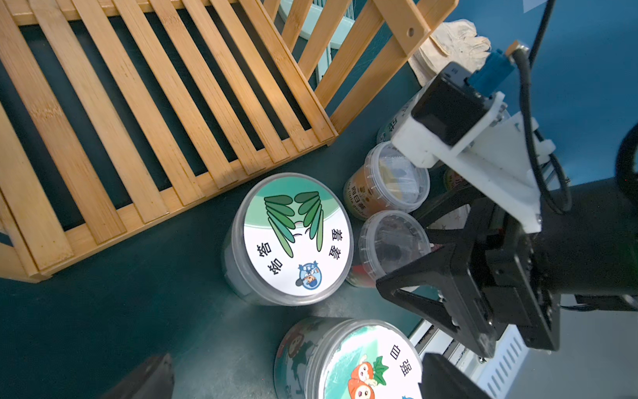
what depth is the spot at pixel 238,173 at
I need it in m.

0.233 m.

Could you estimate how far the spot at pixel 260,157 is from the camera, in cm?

24.5 cm.

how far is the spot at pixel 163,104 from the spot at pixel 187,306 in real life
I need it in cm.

17.1 cm.

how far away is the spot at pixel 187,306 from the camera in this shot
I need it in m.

0.196 m.

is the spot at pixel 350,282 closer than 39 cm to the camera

Yes.

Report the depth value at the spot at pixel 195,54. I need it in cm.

24.9 cm.

